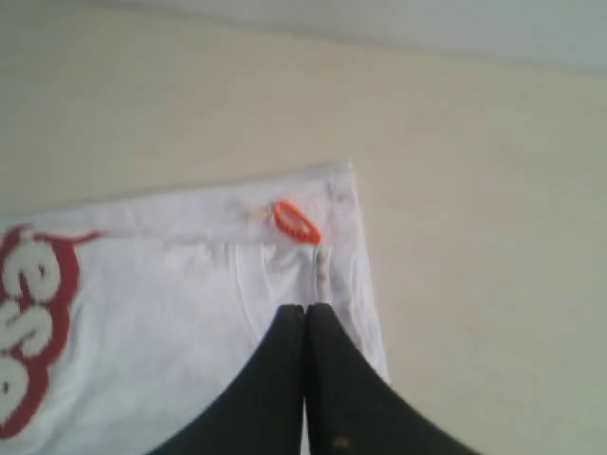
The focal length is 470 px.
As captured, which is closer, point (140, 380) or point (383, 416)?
point (383, 416)

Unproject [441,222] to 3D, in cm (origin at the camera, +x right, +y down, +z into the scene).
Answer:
(10.6, 1.0, 35.6)

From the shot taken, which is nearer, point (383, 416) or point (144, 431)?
point (383, 416)

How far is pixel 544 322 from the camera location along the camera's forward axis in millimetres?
312

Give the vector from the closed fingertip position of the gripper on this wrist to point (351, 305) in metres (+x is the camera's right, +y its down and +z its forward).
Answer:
(0.033, 0.035, 0.214)

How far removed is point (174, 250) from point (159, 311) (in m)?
0.049

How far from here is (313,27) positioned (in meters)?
0.452

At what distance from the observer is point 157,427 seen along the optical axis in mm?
312

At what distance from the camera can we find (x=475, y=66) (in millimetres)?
425

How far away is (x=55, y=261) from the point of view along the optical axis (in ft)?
1.260

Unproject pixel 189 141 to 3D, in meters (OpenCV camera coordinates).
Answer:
(-0.103, -0.062, 0.428)

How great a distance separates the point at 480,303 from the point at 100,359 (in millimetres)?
272

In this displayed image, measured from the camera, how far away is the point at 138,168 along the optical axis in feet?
1.378

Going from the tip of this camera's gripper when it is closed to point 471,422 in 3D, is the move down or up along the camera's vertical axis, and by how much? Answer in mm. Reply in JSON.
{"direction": "down", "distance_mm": 97}

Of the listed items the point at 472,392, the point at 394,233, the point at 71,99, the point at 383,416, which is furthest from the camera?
the point at 71,99

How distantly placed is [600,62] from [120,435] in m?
0.458

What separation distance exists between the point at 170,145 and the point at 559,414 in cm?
36.1

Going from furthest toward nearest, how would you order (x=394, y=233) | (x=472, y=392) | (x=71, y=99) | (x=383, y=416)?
1. (x=71, y=99)
2. (x=394, y=233)
3. (x=472, y=392)
4. (x=383, y=416)

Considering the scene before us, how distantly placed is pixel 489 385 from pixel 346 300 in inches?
4.13

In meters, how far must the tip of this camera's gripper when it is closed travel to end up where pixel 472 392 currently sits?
0.223

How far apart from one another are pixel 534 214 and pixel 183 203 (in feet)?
0.907

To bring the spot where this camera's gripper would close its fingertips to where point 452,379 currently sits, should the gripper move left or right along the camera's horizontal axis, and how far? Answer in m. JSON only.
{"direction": "right", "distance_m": 0.095}

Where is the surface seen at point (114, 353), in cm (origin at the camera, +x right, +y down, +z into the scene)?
(-13.6, 10.4, 34.1)

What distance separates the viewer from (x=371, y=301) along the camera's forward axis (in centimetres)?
33.3

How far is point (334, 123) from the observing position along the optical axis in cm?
41.6

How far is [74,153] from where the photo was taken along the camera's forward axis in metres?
0.438

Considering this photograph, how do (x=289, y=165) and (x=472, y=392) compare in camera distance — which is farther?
(x=289, y=165)
